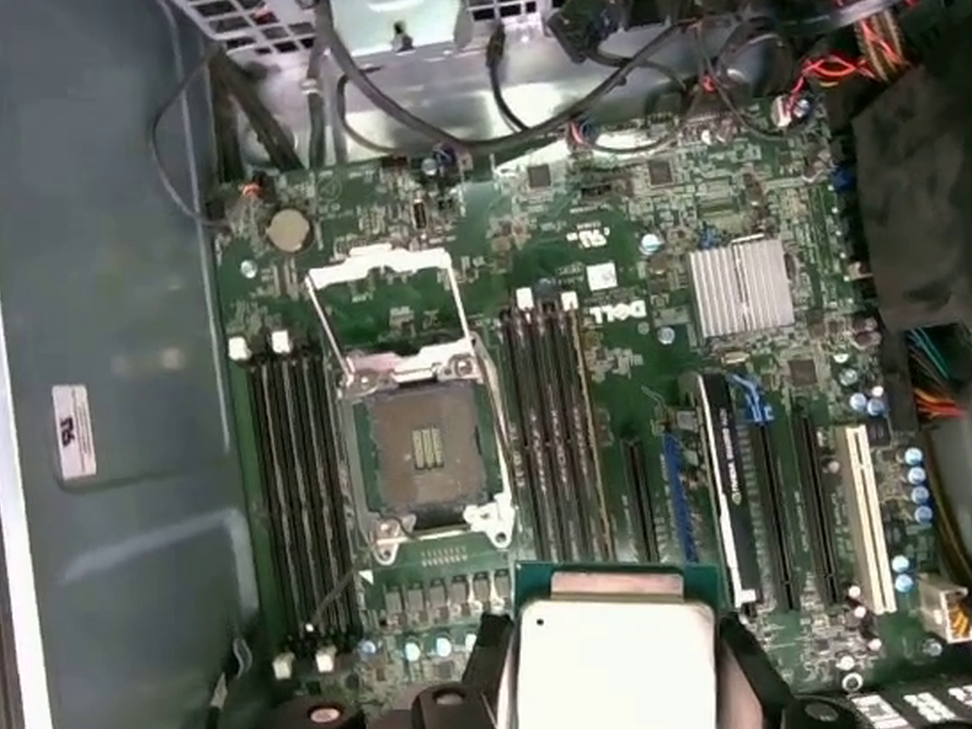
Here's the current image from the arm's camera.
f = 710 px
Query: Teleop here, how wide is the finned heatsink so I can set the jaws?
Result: approx. 1.8 in
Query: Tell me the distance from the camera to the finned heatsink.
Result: approx. 12.9 in
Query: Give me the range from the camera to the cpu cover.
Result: approx. 13.4 in
